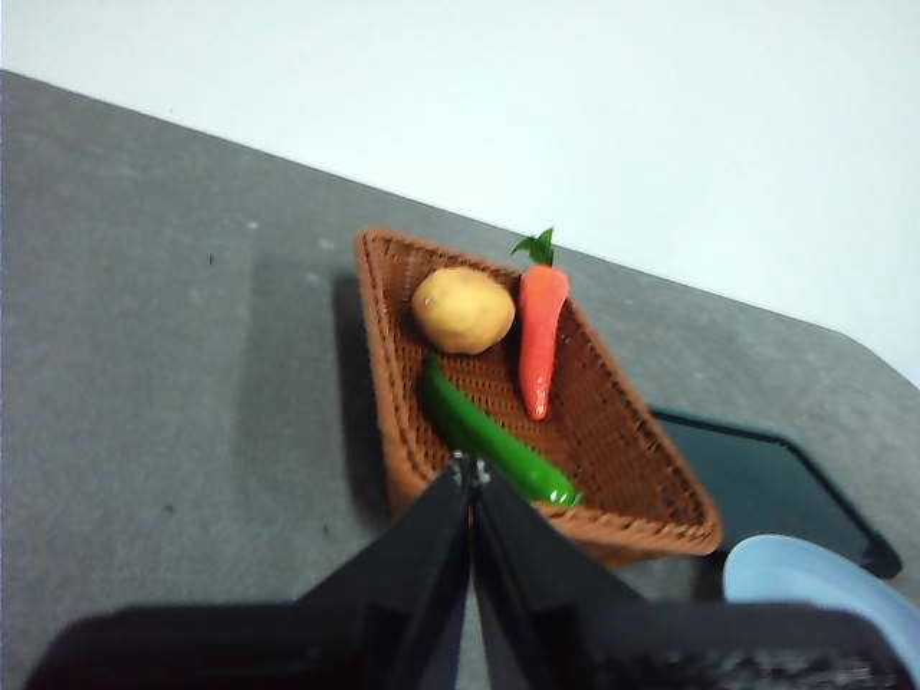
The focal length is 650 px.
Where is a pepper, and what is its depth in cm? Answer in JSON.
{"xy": [470, 431], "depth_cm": 38.6}
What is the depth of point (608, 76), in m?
0.78
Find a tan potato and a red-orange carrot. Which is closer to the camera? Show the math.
Tan potato: pixel (465, 312), depth: about 45.8 cm
Red-orange carrot: pixel (541, 295), depth: about 51.5 cm
Compare the depths: 45.8 < 51.5
Answer: tan potato
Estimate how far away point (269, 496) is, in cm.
32.7
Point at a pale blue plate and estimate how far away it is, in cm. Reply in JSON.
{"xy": [771, 567], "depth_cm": 44.1}
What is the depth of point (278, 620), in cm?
5.5
